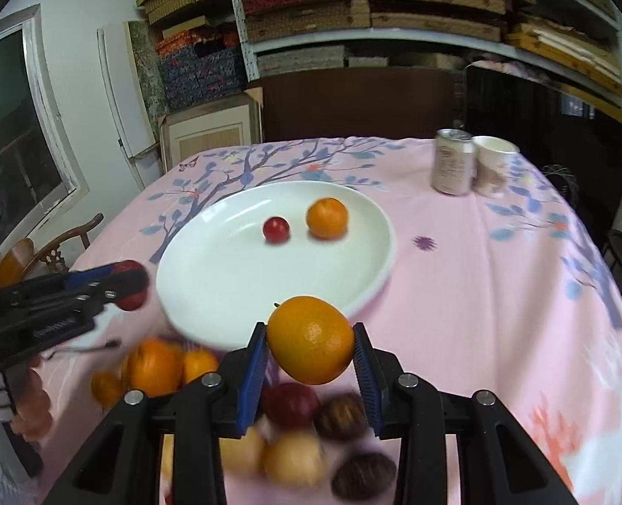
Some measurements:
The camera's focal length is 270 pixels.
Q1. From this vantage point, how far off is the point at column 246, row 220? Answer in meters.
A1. Close to 0.354 m.

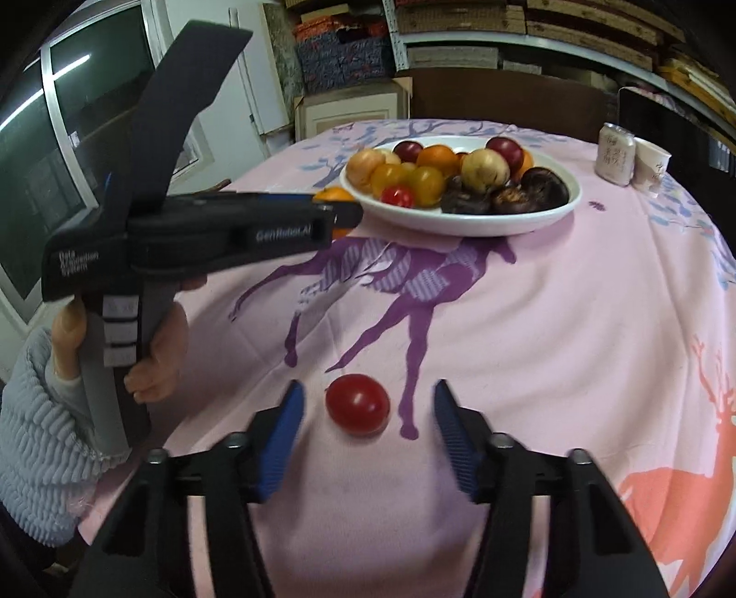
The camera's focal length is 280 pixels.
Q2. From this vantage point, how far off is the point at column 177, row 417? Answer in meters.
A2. Close to 0.152 m.

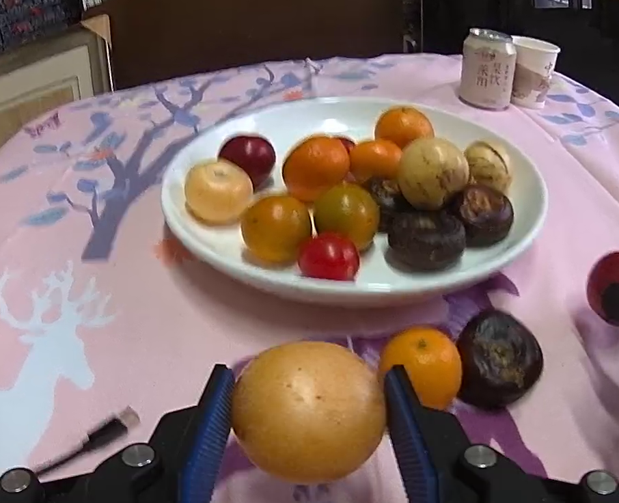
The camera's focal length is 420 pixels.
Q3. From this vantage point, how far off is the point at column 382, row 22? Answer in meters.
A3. Close to 1.059 m.

